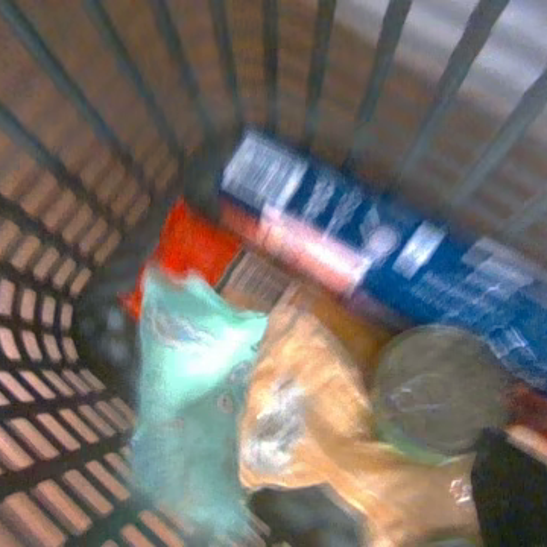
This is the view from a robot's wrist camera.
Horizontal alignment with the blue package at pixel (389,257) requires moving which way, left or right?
The answer is right.
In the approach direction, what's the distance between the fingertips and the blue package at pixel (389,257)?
About 20.4 centimeters, forward only.
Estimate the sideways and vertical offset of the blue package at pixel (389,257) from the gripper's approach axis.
Move 9.7 centimeters to the right and 4.5 centimeters down.
